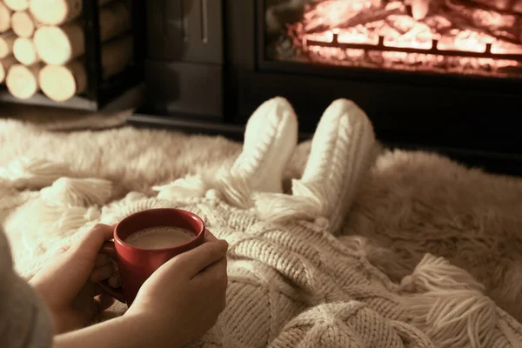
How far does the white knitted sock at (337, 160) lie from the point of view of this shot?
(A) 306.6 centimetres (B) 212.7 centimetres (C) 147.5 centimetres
C
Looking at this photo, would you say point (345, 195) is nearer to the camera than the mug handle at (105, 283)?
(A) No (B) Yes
A
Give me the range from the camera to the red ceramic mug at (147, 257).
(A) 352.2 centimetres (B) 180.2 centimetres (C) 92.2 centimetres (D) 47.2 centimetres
C
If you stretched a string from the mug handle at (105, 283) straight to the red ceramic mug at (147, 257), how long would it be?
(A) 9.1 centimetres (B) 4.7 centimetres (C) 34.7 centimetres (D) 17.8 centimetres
A
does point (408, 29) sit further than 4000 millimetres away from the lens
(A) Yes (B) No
B
